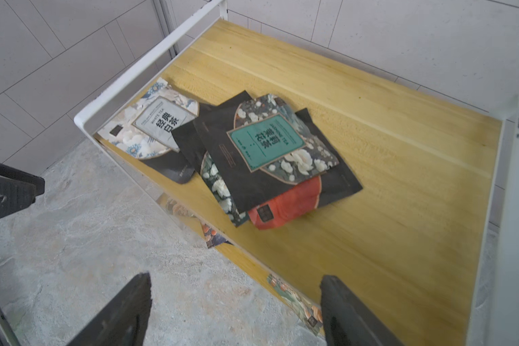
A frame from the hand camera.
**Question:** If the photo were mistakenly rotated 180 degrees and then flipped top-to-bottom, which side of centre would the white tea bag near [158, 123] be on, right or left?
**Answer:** Right.

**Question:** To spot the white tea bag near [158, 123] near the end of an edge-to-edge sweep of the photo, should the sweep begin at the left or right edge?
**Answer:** Right.

